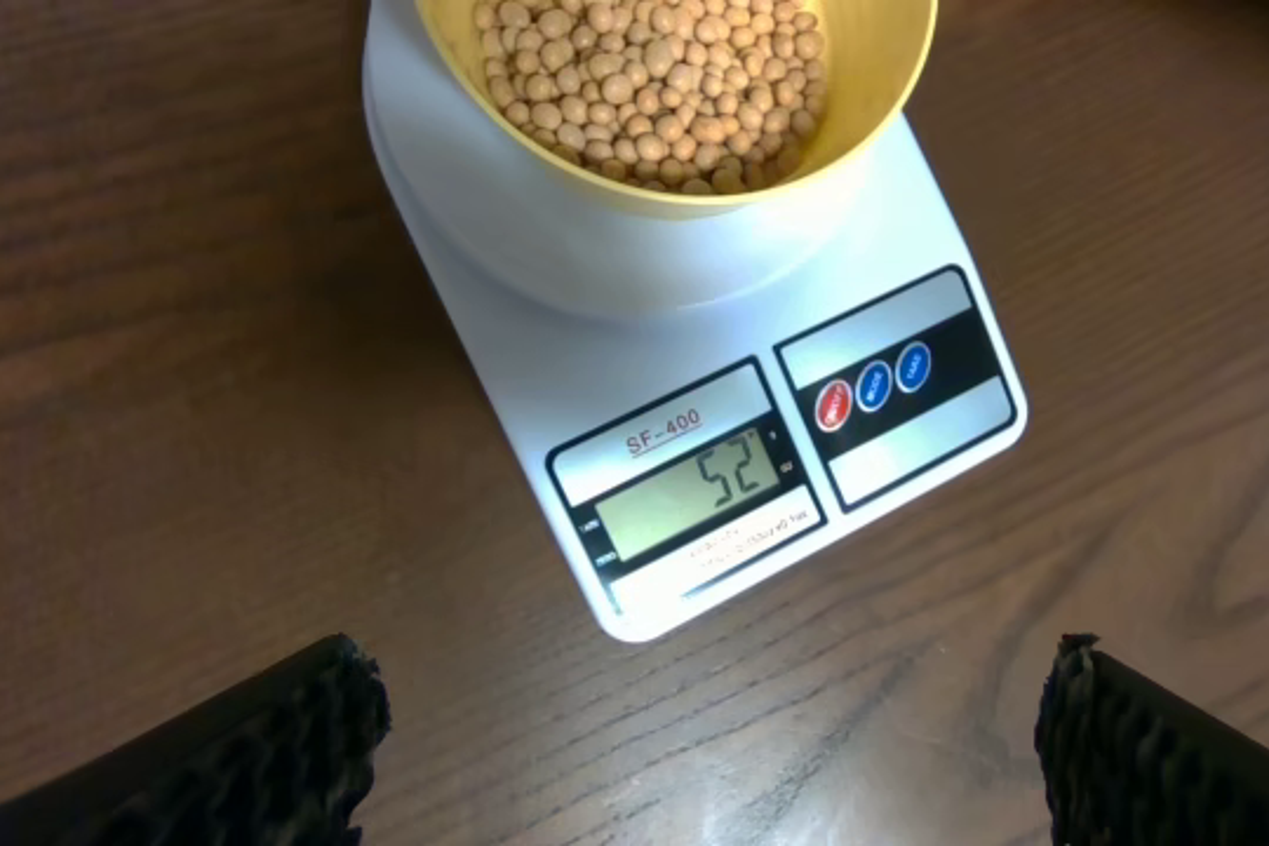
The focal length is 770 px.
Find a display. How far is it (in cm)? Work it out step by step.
Pixel: (727, 471)
Endpoints: (607, 532), (767, 454)
Size in pixels = √((767 - 607)² + (532 - 454)²) = 178 px
Real size ≈ 5.2 cm
Depth = focal length × real size / size in pixels = 770 × 5.2 / 178 = 22.5 cm
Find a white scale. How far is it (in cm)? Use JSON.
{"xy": [748, 374], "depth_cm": 22.6}
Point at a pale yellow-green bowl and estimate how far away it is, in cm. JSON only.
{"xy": [868, 81], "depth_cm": 19.5}
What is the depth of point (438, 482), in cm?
22.7
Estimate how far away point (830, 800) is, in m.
0.242
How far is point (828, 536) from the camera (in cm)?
23.3
